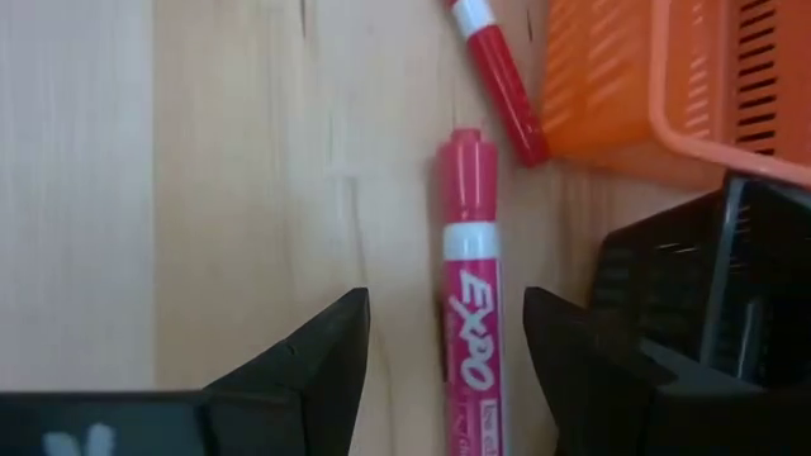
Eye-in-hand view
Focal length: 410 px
The gripper is lined up with the pink marker at (472,316) once it moves 8 mm right and 8 mm down.
The pink marker at (472,316) appears at a camera distance of 116 mm.
Only counting the approach direction, the red marker at (499,76) is forward of the fingertip plane by 44 mm.
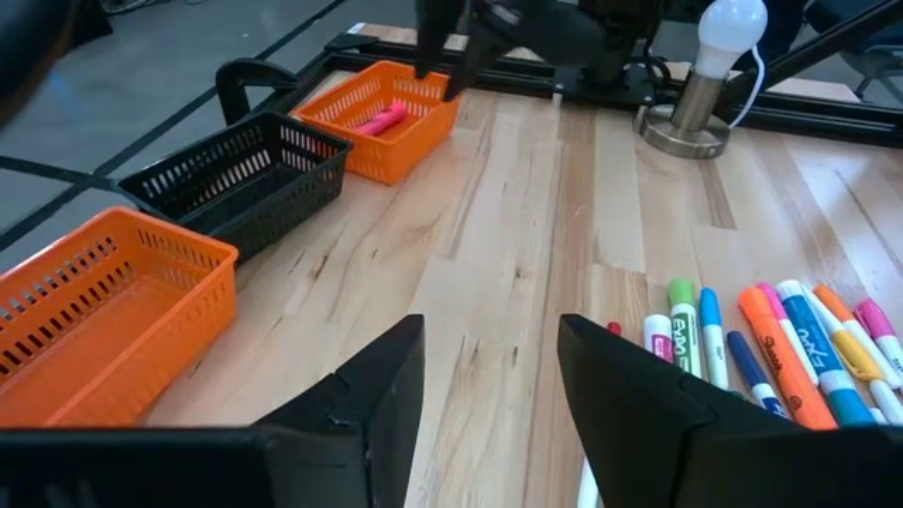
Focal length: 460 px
The gripper is lined up with the orange bin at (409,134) once it moves 53 mm left and 18 mm up.
The orange bin appears at a camera distance of 430 mm.
